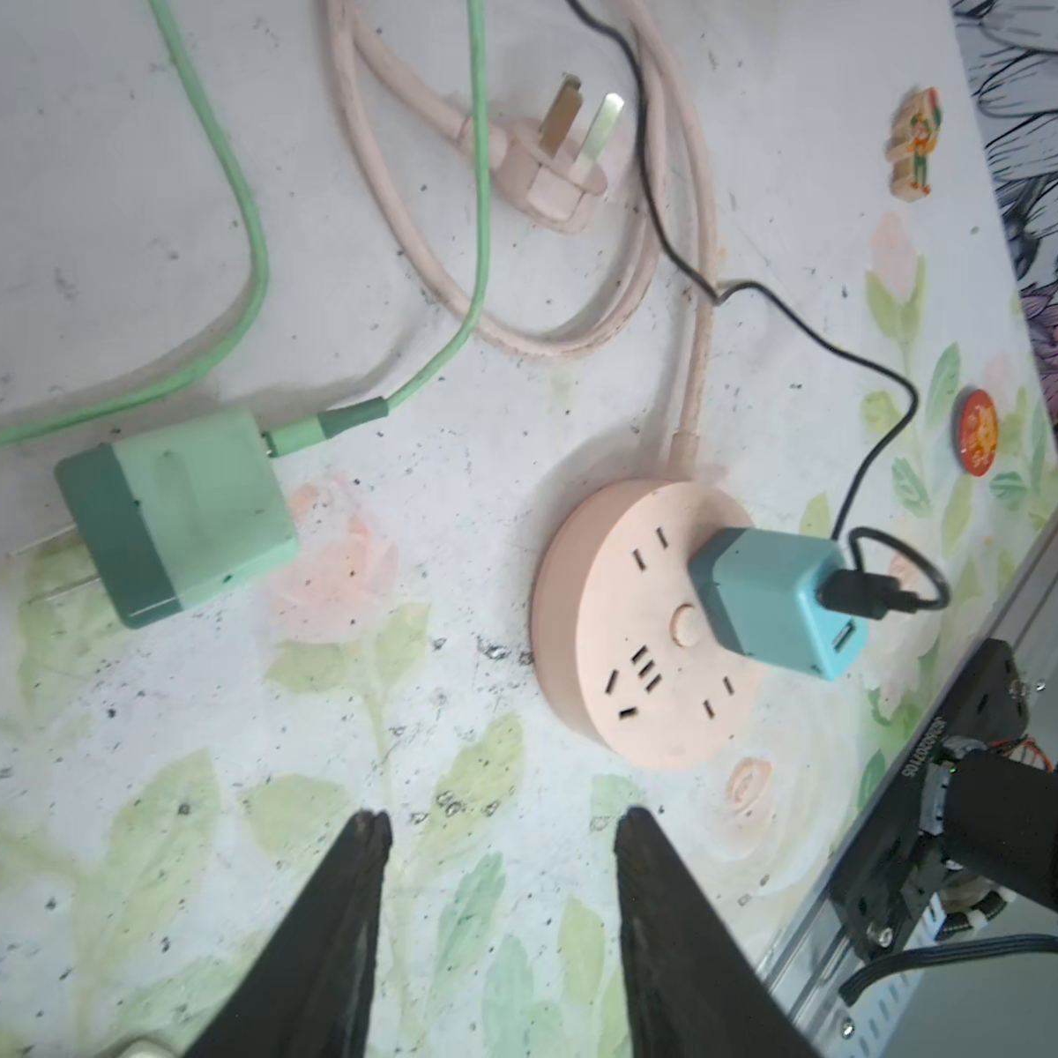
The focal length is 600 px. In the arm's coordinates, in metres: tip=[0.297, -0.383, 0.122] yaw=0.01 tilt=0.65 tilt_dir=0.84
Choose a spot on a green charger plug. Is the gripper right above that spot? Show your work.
Green charger plug: pixel (176, 512)
Where the gripper would land: (343, 679)
Gap right in the picture ≈ -0.045 m
Gap up in the picture ≈ 0.050 m
Picture right, in the arm's axes = (cos(yaw), sin(yaw)) = (cos(0.01), sin(0.01)) = (1.000, 0.010)
Picture up, in the arm's axes = (-sin(yaw), cos(yaw)) = (-0.010, 1.000)
Move = gap right · picture right + gap up · picture up = -0.045 · (1.000, 0.010) + 0.050 · (-0.010, 1.000) = (-0.045, 0.050) m
New position = tip + move = (0.297, -0.383) + (-0.045, 0.050) = (0.252, -0.333) m
Distance to move = √((-0.045)² + 0.050²) = 0.067 m
Lined up (within 0.02 m)? 0.067 ≥ 0.02, so no
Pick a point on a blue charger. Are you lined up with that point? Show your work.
Blue charger: pixel (767, 596)
Where the gripper would land: (343, 679)
Gap right in the picture ≈ 0.121 m
Gap up in the picture ≈ 0.024 m
Picture right, in the arm's axes = (cos(yaw), sin(yaw)) = (cos(0.01), sin(0.01)) = (1.000, 0.010)
Picture up, in the arm's axes = (-sin(yaw), cos(yaw)) = (-0.010, 1.000)
Move = gap right · picture right + gap up · picture up = 0.121 · (1.000, 0.010) + 0.024 · (-0.010, 1.000) = (0.121, 0.025) m
New position = tip + move = (0.297, -0.383) + (0.121, 0.025) = (0.418, -0.358) m
Distance to move = √(0.121² + 0.025²) = 0.124 m
Lined up (within 0.02 m)? 0.124 ≥ 0.02, so no
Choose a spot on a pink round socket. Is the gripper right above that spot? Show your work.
Pink round socket: pixel (630, 715)
Where the gripper would land: (343, 679)
Gap right in the picture ≈ 0.094 m
Gap up in the picture ≈ -0.018 m
Picture right, in the arm's axes = (cos(yaw), sin(yaw)) = (cos(0.01), sin(0.01)) = (1.000, 0.010)
Picture up, in the arm's axes = (-sin(yaw), cos(yaw)) = (-0.010, 1.000)
Move = gap right · picture right + gap up · picture up = 0.094 · (1.000, 0.010) + (-0.018) · (-0.010, 1.000) = (0.094, -0.017) m
New position = tip + move = (0.297, -0.383) + (0.094, -0.017) = (0.391, -0.400) m
Distance to move = √(0.094² + (-0.017)²) = 0.096 m
Lined up (within 0.02 m)? 0.096 ≥ 0.02, so no
